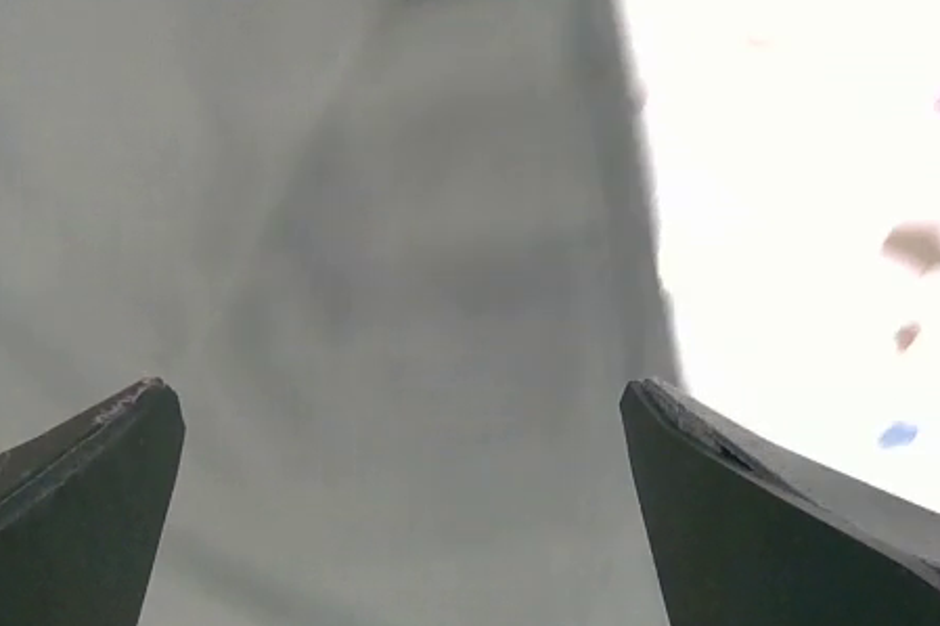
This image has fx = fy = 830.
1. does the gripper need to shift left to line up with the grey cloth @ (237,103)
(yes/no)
Yes.
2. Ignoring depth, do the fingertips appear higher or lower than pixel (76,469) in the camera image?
Higher.
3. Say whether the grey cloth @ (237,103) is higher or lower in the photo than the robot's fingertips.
Higher.
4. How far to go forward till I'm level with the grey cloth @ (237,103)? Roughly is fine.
0.11 m.
